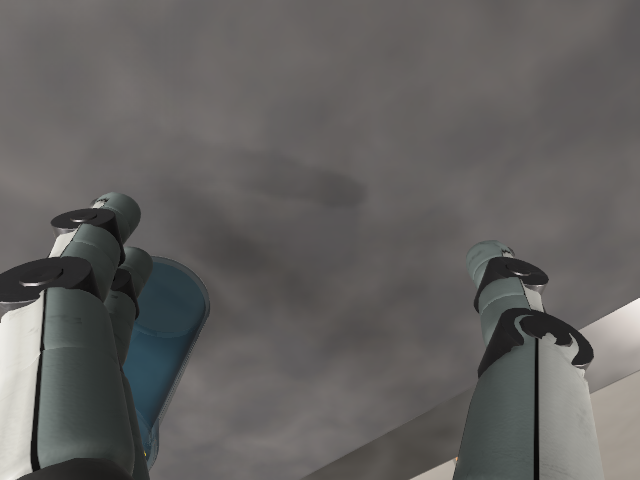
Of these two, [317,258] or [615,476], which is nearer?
[317,258]

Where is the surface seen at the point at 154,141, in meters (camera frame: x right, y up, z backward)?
(-0.079, 0.047, -0.149)

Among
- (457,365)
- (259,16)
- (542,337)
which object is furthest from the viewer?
(457,365)

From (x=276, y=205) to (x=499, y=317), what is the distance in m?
0.11

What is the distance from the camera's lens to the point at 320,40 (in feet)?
0.43

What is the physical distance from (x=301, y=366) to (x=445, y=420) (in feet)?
0.49

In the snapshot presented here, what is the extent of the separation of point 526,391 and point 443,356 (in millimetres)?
168

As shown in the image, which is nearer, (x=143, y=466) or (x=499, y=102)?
(x=143, y=466)

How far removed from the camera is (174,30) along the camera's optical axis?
13.0cm

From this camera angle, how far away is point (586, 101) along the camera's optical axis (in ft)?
0.48

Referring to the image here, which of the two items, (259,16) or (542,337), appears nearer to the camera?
(542,337)

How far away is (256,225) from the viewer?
0.17 meters

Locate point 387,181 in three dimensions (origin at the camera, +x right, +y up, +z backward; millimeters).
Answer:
(35, 30, -160)

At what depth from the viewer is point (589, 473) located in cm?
4.9

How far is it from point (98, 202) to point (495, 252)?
14.7cm

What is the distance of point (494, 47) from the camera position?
135 mm

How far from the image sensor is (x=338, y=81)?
0.457 ft

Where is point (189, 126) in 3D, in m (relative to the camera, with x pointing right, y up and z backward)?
(-0.061, 0.053, -0.146)

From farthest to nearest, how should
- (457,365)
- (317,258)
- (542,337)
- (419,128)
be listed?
1. (457,365)
2. (317,258)
3. (419,128)
4. (542,337)

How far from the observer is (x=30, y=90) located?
5.43 inches

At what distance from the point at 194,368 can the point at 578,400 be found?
0.21m

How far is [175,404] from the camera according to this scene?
0.23 metres

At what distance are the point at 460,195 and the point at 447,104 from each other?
0.05 m
